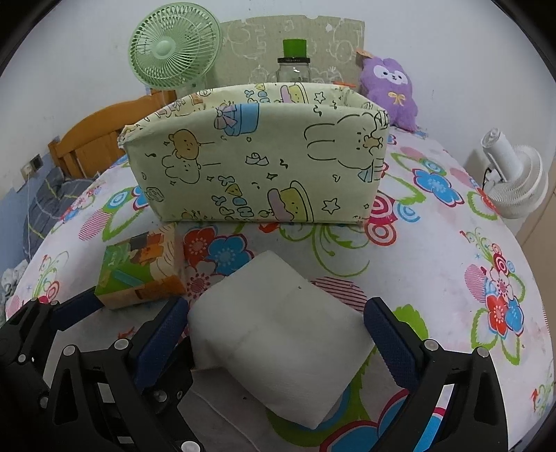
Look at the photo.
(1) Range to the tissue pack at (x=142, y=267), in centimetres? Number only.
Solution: 12.1
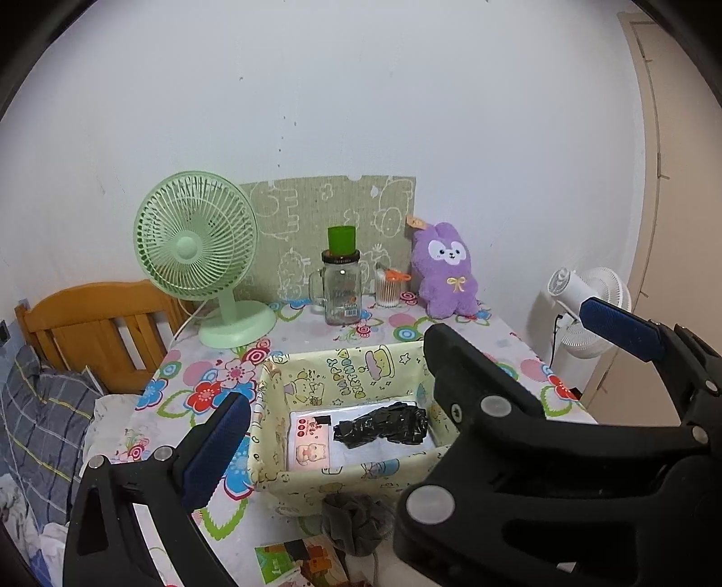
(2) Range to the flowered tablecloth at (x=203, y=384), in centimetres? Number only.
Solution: 38.8
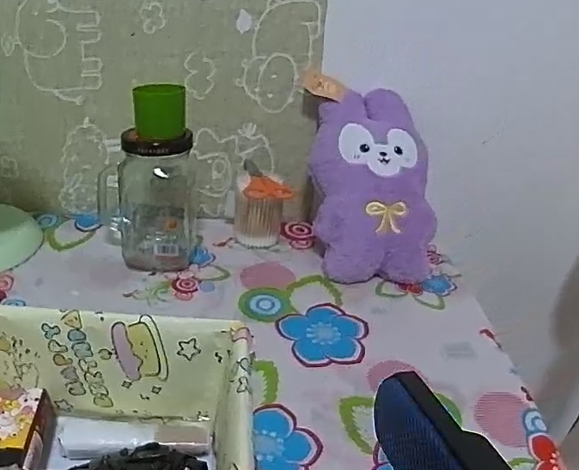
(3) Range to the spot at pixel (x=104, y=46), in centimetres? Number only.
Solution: 56.3
